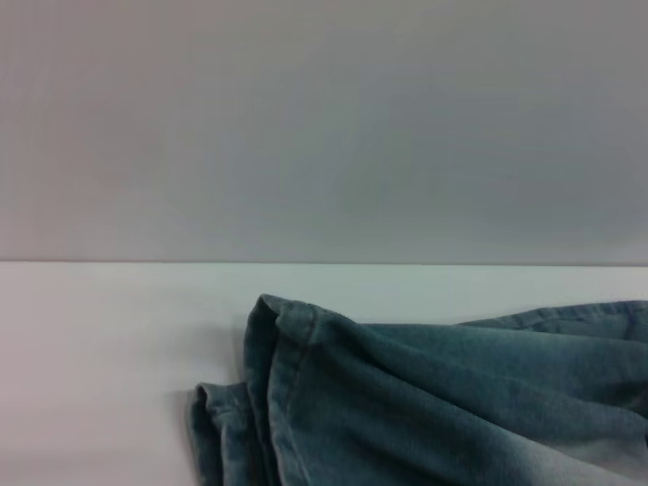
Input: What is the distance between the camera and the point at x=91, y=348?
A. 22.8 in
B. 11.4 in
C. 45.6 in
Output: B. 11.4 in
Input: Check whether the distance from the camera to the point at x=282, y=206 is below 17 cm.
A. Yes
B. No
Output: B. No
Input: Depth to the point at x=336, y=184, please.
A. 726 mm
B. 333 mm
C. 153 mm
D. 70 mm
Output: B. 333 mm
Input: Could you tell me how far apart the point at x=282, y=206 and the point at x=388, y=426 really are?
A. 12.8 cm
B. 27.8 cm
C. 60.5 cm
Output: A. 12.8 cm
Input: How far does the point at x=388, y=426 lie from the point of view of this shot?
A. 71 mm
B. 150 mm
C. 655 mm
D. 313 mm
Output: D. 313 mm
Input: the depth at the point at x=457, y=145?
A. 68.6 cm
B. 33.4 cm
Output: B. 33.4 cm
